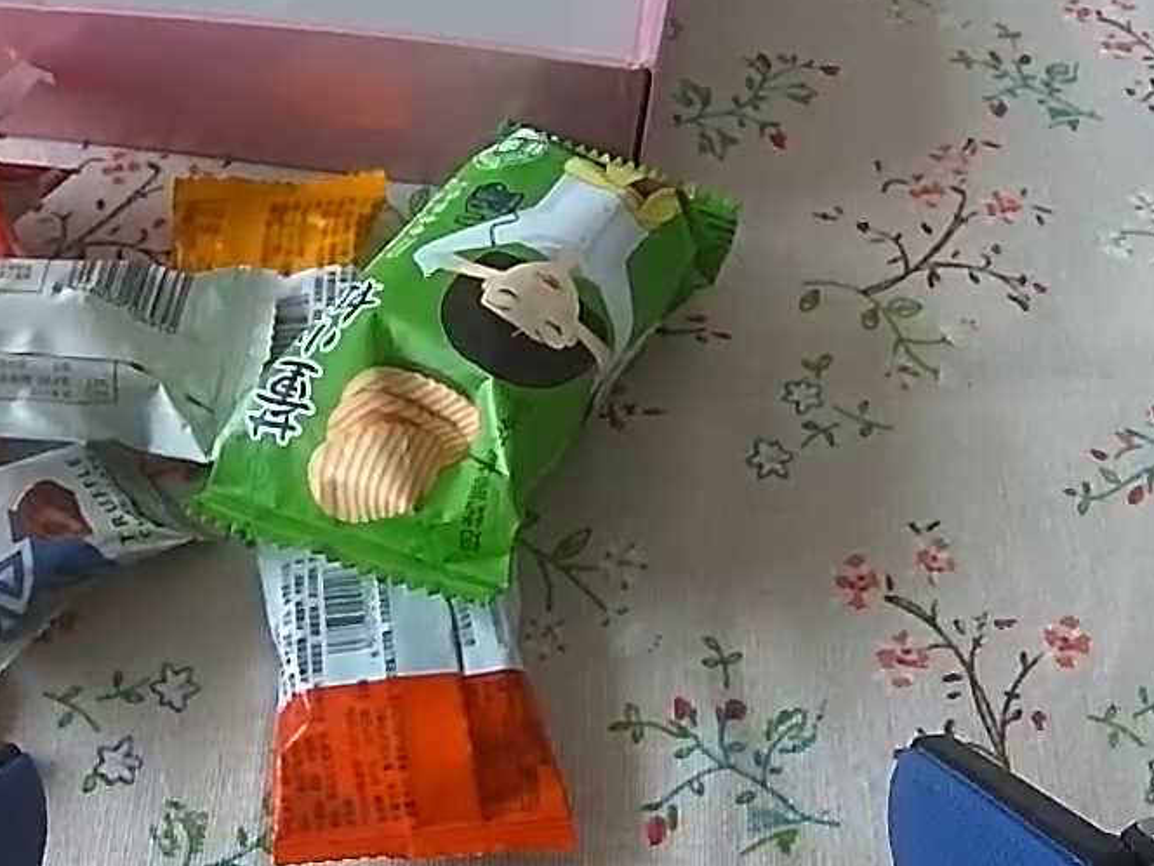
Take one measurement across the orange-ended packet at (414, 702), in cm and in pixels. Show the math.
Physical size ≈ 4.2 cm
Opposite edges: (275, 709), (536, 697)
Size in the image = √((536 − 275)² + (709 − 697)²) = 261 px
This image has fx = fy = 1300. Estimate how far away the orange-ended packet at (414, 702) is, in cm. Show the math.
Depth = focal length × physical size ÷ size in the image = 1300 × 4.2 ÷ 261 = 20.9 cm
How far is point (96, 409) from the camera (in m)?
0.223
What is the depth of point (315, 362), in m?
0.207
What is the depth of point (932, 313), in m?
0.261
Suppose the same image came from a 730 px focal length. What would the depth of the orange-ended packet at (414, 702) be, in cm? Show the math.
Depth = focal length × physical size ÷ size in the image = 730 × 4.2 ÷ 261 = 11.7 cm
